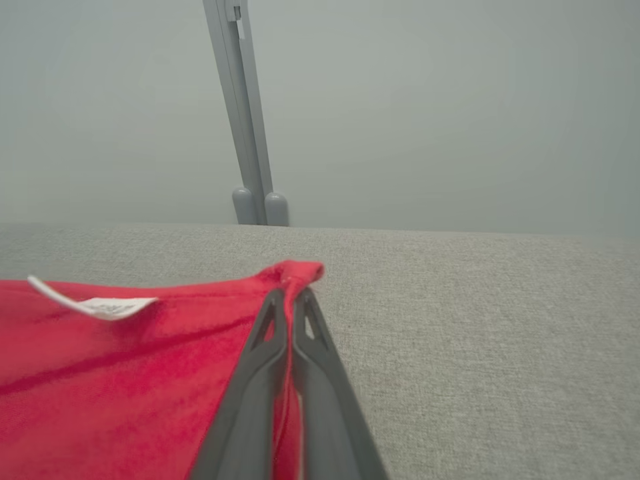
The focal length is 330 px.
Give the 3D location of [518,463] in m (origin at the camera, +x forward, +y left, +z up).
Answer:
(0.141, -0.085, -0.096)

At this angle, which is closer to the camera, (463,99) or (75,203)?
(463,99)

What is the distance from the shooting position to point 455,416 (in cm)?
15.6

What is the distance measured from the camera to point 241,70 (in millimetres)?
491

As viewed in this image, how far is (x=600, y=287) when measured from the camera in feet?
0.764

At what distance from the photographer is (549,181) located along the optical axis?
52.1cm

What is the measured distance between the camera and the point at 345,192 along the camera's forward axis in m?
0.577

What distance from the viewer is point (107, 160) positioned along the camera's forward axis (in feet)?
1.970

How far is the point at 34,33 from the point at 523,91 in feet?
2.330

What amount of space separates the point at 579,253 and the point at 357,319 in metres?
0.189

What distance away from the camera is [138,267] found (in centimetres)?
24.9

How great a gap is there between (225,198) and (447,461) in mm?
573

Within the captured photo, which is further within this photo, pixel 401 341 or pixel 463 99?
pixel 463 99

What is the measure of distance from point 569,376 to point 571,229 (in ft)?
1.568

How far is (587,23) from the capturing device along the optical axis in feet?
1.320

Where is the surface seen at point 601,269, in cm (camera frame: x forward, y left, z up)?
(25.0, -20.0, -2.1)

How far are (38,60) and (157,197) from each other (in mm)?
285

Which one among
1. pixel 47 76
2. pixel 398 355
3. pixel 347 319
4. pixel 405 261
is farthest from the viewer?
pixel 47 76

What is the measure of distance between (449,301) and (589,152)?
0.421m

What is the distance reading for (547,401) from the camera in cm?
16.4

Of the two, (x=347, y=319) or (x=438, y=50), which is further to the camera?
(x=438, y=50)

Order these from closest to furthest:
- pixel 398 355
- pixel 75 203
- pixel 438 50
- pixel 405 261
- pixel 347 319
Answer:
1. pixel 398 355
2. pixel 347 319
3. pixel 405 261
4. pixel 438 50
5. pixel 75 203

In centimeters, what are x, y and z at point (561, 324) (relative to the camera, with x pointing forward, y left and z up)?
(20.5, -14.3, -5.0)
